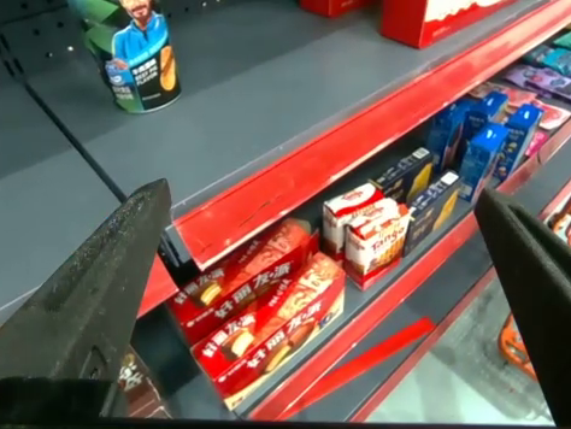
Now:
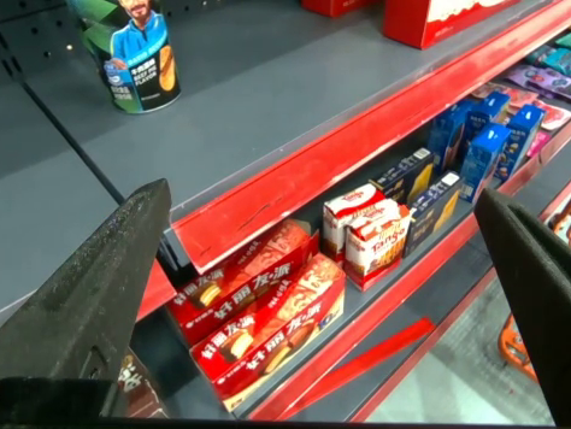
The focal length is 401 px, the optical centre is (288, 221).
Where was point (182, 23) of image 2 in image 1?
[183, 23]
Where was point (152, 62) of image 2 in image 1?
[153, 62]
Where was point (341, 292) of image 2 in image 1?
[341, 291]
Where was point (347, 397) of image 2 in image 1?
[347, 396]
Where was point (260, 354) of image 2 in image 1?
[261, 353]
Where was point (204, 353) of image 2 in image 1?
[204, 352]
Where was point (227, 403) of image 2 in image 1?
[228, 401]
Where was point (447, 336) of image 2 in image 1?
[447, 336]
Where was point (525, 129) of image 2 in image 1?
[524, 128]
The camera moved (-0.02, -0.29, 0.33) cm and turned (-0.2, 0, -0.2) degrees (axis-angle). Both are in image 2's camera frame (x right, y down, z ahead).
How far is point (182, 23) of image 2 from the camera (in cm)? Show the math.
In image 1: (183, 23)
Lens distortion: small
Corrected for the turn = (183, 23) rotated by (0.2, 0, 0.2) degrees = (184, 21)
Shift in x = 184 - 182 = 2 px, too small to triangulate
Depth by eye: about 45.8 cm
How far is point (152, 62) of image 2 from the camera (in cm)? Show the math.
In image 1: (153, 62)
Lens distortion: small
Corrected for the turn = (153, 62) rotated by (0.2, 0, 0.2) degrees = (153, 60)
Shift in y = 60 - 62 = -2 px, too small to triangulate
Depth by eye: about 31.9 cm
